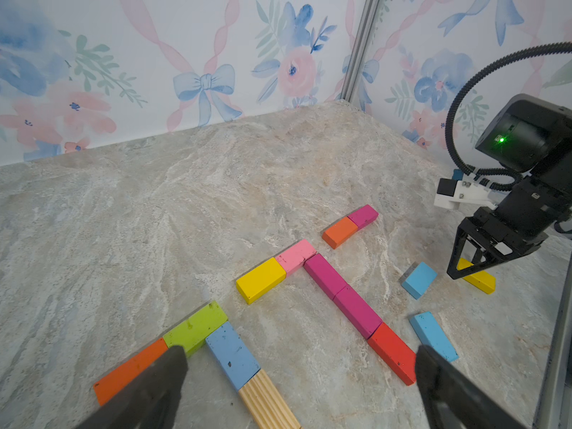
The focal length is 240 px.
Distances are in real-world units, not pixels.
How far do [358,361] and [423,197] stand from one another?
376mm

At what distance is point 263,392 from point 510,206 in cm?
35.2

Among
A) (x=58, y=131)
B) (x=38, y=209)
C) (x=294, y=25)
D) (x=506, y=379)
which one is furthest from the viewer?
(x=294, y=25)

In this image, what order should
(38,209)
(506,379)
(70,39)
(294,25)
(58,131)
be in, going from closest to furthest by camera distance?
(506,379) → (38,209) → (70,39) → (58,131) → (294,25)

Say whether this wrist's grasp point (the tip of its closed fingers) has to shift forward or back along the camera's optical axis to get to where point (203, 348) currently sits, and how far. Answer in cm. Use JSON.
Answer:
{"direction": "forward", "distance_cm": 17.2}

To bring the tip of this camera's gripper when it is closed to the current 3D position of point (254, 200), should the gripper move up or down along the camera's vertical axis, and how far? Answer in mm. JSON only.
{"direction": "up", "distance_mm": 75}

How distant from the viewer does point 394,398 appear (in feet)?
0.83

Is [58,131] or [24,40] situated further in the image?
[58,131]

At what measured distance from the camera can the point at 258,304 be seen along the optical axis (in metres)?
0.31

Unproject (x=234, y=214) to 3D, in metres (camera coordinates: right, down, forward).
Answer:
(-0.084, 0.001, 0.403)

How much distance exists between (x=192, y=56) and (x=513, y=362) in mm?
709

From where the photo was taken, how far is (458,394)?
2.58 inches

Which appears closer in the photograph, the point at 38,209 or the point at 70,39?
the point at 38,209

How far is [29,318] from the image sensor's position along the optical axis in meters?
0.27

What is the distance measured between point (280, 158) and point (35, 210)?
1.282ft

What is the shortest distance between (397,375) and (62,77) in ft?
2.05

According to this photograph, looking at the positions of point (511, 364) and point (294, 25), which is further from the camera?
point (294, 25)

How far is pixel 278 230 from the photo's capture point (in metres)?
0.39

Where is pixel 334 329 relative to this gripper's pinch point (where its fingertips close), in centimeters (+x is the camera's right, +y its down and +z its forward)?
(5.5, 8.3, 20.2)

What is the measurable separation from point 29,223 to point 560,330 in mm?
774

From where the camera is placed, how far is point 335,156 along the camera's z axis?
1.848 ft

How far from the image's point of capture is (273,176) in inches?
19.02

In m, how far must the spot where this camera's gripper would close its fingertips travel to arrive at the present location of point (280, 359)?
0.20

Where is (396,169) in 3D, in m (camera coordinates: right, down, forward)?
(0.268, -0.101, 0.564)

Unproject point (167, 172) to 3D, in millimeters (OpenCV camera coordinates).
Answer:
(-210, -70, 446)

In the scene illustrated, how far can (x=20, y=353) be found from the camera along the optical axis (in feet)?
0.81

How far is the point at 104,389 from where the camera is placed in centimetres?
22.4
